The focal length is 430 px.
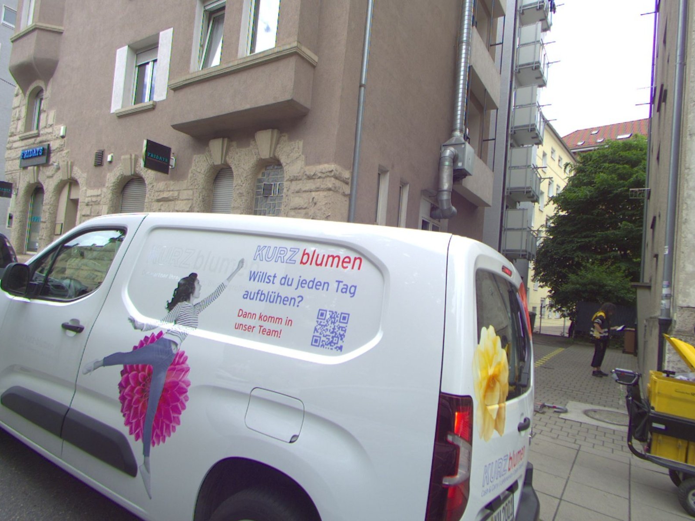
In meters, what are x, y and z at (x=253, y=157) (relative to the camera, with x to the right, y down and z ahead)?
(-1.93, -2.03, 8.91)

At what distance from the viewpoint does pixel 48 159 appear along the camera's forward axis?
1410cm

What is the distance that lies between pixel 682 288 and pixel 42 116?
1772cm

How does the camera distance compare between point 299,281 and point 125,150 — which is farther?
point 125,150

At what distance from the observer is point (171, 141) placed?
1062cm

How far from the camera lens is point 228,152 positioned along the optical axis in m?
9.37

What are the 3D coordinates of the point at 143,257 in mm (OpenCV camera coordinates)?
(-1172, -17, 2510)

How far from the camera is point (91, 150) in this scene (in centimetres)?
1269

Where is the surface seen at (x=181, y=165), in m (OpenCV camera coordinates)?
(-3.91, -2.15, 10.28)

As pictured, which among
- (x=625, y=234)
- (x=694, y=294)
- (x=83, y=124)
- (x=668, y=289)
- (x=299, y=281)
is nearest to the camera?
(x=299, y=281)

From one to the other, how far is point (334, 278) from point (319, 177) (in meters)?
6.29

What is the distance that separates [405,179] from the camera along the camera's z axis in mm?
9951

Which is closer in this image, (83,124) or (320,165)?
(320,165)

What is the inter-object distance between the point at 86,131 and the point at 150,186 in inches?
155

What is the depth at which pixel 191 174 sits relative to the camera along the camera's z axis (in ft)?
32.9

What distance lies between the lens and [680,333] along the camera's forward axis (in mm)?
4683

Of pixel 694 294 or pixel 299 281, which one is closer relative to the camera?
pixel 299 281

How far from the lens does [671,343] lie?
14.0ft

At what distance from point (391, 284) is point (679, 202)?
565cm

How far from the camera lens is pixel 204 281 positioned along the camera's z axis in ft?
7.27

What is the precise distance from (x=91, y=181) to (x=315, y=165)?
8174 millimetres

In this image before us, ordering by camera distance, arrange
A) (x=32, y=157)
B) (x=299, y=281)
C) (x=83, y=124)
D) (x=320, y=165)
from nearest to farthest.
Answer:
1. (x=299, y=281)
2. (x=320, y=165)
3. (x=83, y=124)
4. (x=32, y=157)

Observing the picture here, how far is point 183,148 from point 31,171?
767 cm
